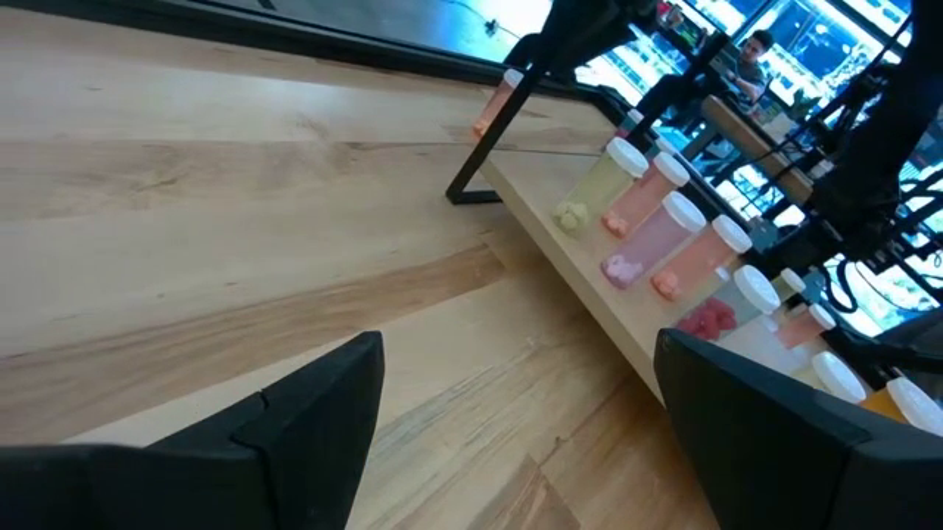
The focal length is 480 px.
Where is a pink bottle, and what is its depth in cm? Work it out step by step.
Location: (675, 221)
Endpoints: (612, 283), (692, 203)
Size in pixels = √((692 - 612)² + (283 - 203)²) = 113 px
Actual size ≈ 6.5 cm
Distance = focal length · actual size / size in pixels = 480 · 6.5 / 113 = 27.6 cm
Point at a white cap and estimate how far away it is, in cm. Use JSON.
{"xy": [755, 286], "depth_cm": 24.6}
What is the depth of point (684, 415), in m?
0.093
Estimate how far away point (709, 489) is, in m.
0.086
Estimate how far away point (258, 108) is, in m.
0.285
